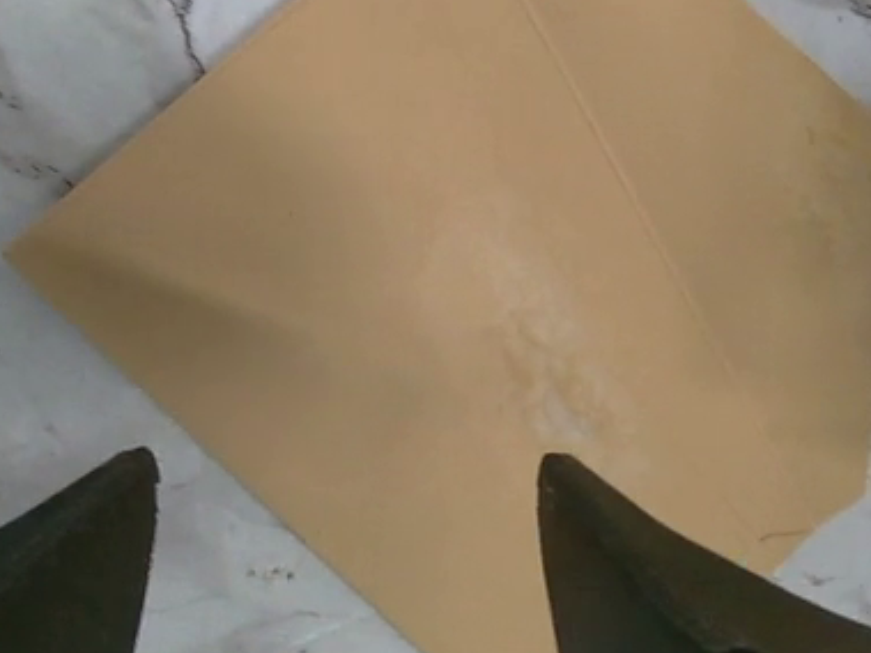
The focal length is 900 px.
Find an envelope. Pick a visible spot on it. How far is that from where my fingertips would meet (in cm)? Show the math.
Where the fingertips would meet: at (346, 472), depth ≈ 14.9 cm
Envelope: at (513, 198), depth ≈ 20.0 cm
Forward = object depth − fingertip depth = 20.0 − 14.9 = 5.1 cm
Right of the fingertips ≈ 3.5 cm
Down from the fingertips ≈ -5.4 cm
Straight-line distance = √(forward² + right² + down²) = √(5.1² + 3.5² + (-5.4)²) = 8.2 cm
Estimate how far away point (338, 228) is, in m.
0.19
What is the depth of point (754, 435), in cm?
25.5
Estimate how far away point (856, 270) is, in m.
0.25
